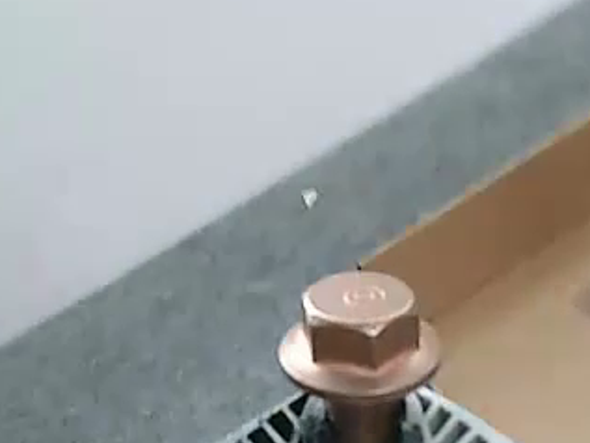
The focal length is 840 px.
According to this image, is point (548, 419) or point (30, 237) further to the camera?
point (30, 237)

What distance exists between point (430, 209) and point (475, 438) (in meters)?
0.336

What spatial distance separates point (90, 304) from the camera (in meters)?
0.511

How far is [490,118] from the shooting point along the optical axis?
0.472 meters

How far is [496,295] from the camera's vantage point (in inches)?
14.79

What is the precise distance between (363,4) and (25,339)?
278 millimetres

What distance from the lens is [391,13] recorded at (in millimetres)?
490

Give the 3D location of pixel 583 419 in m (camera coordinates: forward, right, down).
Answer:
(0.311, 0.111, 0.076)

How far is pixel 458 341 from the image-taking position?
0.366 meters

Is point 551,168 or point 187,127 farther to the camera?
point 187,127

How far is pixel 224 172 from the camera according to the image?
512mm

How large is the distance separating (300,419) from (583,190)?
11.31 inches

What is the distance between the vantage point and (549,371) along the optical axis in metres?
0.334

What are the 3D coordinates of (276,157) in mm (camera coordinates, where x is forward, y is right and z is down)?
(517, -11, -39)

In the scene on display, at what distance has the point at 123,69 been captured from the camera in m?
0.464

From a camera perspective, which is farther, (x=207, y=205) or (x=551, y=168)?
(x=207, y=205)

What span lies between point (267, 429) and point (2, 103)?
0.378 m
